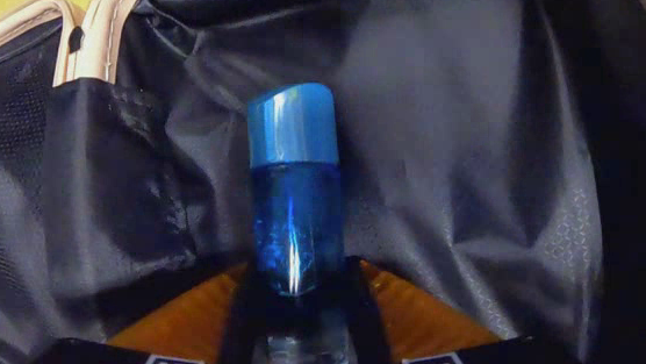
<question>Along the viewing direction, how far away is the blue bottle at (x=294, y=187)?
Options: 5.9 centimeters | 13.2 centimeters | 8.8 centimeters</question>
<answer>13.2 centimeters</answer>
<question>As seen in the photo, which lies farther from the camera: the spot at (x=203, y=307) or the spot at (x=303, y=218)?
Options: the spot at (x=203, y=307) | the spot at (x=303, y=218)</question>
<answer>the spot at (x=303, y=218)</answer>
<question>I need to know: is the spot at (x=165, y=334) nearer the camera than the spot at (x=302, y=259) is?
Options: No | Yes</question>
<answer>Yes</answer>
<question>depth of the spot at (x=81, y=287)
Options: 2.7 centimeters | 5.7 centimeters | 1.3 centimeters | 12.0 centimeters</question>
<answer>12.0 centimeters</answer>
